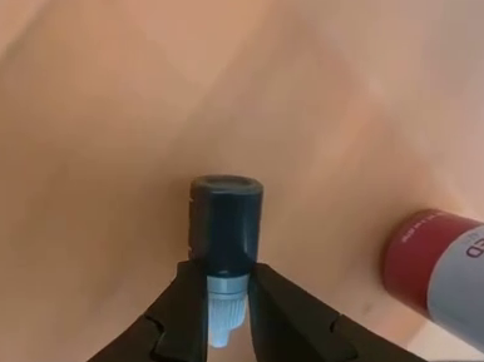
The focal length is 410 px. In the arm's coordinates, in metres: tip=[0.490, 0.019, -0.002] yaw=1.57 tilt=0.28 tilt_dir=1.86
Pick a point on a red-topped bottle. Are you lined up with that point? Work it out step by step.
Red-topped bottle: pixel (482, 281)
Going straight down, the gripper lands at: (228, 277)
Offset right in the image: about 0.060 m
Offset up in the image: about 0.002 m
Image right, in the arm's axes = (cos(yaw), sin(yaw)) = (cos(1.57), sin(1.57)) = (0.001, 1.000)
Image up, in the arm's axes = (-sin(yaw), cos(yaw)) = (-1.000, 0.001)
Move = offset right * image right + offset up * image up = 0.060 * (0.001, 1.000) + 0.002 * (-1.000, 0.001) = (-0.002, 0.060) m
Target = tip + move = (0.490, 0.019) + (-0.002, 0.060) = (0.488, 0.079) m
Distance to move = sqrt((-0.002)^2 + 0.060^2) = 0.060 m
Lined up (within 0.02 m)? 0.060 >= 0.02, so no
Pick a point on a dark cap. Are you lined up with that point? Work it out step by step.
Dark cap: pixel (226, 218)
Going straight down, the gripper lands at: (228, 277)
Offset right in the image: about -0.004 m
Offset up in the image: about 0.019 m
Image right, in the arm's axes = (cos(yaw), sin(yaw)) = (cos(1.57), sin(1.57)) = (0.001, 1.000)
Image up, in the arm's axes = (-sin(yaw), cos(yaw)) = (-1.000, 0.001)
Move = offset right * image right + offset up * image up = -0.004 * (0.001, 1.000) + 0.019 * (-1.000, 0.001) = (-0.019, -0.004) m
Target = tip + move = (0.490, 0.019) + (-0.019, -0.004) = (0.471, 0.015) m
Distance to move = sqrt((-0.019)^2 + (-0.004)^2) = 0.019 m
Lined up (within 0.02 m)? 0.019 < 0.02, so yes
